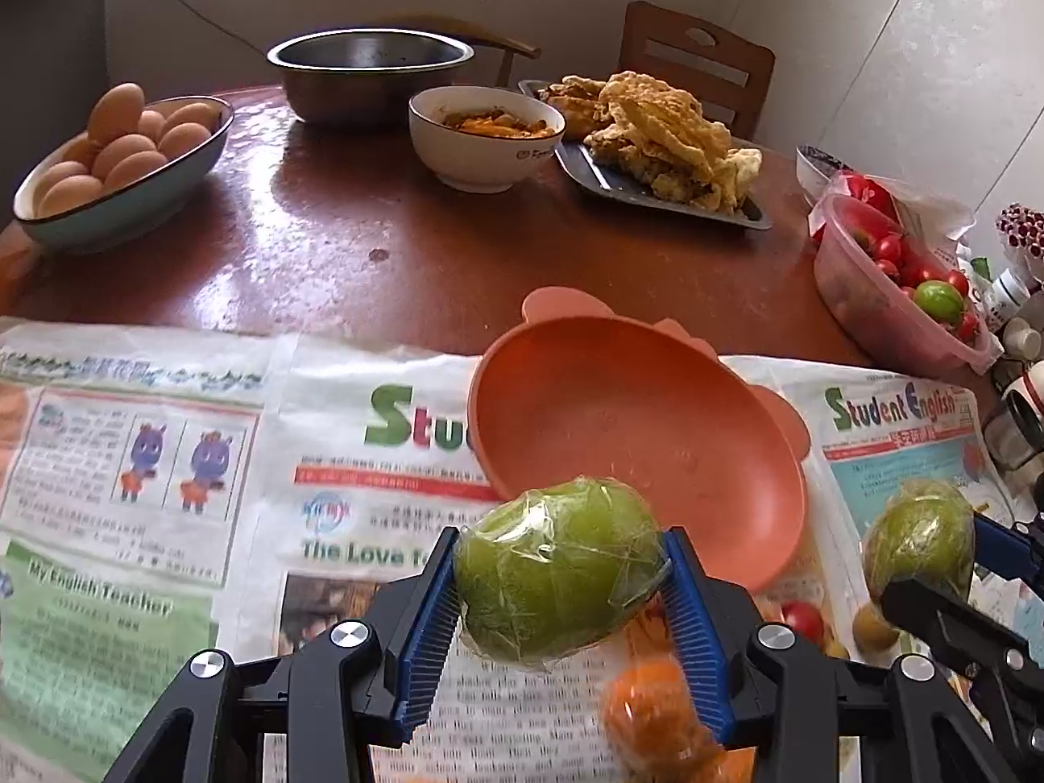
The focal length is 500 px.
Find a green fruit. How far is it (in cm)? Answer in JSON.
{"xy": [567, 561], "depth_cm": 9.4}
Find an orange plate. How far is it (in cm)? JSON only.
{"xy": [585, 390], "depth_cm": 23.7}
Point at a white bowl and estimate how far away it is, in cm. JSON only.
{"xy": [464, 160], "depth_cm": 29.1}
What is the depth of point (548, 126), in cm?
33.2
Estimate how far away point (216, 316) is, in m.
0.211
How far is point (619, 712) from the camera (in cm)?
14.0
